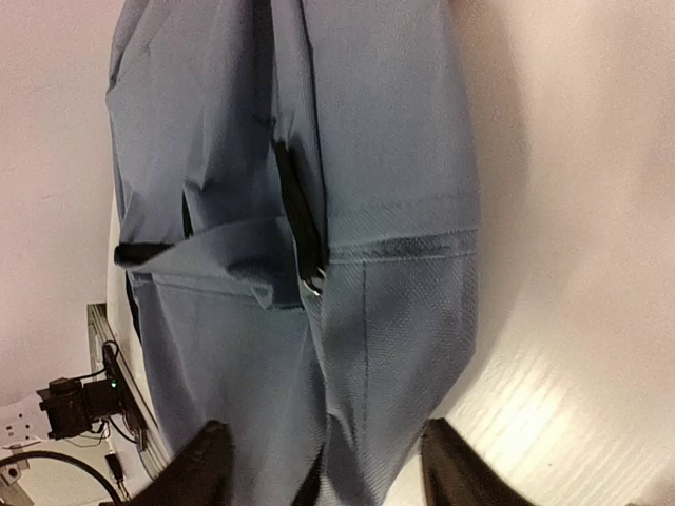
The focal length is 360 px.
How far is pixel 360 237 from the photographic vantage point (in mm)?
143

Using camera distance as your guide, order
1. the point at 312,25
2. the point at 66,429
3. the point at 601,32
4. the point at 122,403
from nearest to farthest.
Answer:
the point at 601,32 → the point at 312,25 → the point at 66,429 → the point at 122,403

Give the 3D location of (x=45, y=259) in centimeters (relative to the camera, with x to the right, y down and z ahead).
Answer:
(-49.0, 1.0, 49.5)

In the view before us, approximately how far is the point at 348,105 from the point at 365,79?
13mm

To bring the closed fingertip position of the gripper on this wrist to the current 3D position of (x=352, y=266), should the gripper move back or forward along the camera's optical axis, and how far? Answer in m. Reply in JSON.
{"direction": "forward", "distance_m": 0.051}

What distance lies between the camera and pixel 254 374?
20.0 centimetres

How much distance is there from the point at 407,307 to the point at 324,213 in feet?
0.18

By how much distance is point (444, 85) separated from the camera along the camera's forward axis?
0.380 feet

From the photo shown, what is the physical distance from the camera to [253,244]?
0.18 metres

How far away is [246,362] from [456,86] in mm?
178

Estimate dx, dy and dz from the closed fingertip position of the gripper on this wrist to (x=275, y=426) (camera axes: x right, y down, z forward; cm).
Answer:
(-3.3, 4.7, 9.7)

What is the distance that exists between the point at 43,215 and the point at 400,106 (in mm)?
597

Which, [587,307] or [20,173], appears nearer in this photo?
[587,307]

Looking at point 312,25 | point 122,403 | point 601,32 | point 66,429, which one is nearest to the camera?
point 601,32

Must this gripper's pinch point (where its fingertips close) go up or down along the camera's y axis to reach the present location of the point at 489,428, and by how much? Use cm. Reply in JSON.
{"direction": "down", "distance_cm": 2.5}

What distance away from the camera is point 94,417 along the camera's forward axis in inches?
17.95

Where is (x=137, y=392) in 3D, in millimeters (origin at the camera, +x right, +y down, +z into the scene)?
(-298, 215, 482)

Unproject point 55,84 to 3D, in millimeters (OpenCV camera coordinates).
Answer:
(-404, -249, 389)

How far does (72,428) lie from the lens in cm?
40.4

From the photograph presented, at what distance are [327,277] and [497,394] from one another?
8.9 cm

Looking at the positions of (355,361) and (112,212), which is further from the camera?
(112,212)

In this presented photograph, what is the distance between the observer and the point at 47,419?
0.38 metres

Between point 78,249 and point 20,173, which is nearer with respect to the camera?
point 20,173

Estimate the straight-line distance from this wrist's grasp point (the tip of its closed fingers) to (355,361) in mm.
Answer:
49

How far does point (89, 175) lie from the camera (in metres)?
0.49

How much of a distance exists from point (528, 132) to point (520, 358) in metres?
0.09

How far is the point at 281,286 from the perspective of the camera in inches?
6.98
